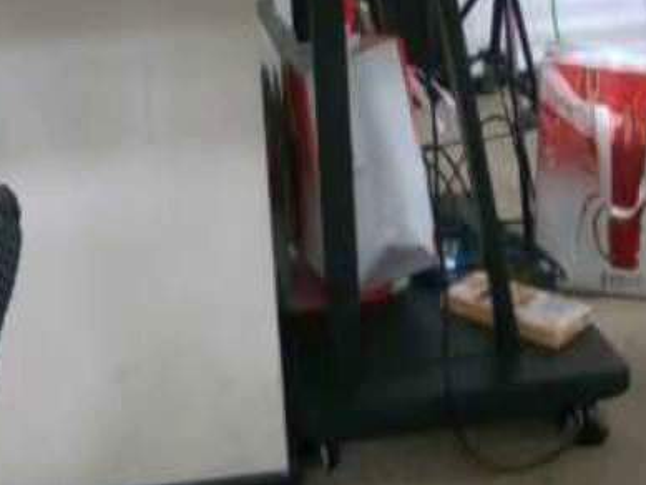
Prompt: How far is the small red-printed bag at (638,181) from me, looking through this camera?
A) 132 cm B) 71 cm C) 449 cm D) 243 cm
Response: A

Prompt: camera to the black cart at (449,336) distance pls
A) 74 cm B) 112 cm C) 168 cm D) 50 cm
Response: B

Prompt: How far off is the surface at (87,160) from whoever took this picture?
A) 85 cm B) 32 cm C) 52 cm
Response: A

Prompt: what depth is the surface at (638,288) at
A) 69 cm B) 138 cm
Response: B

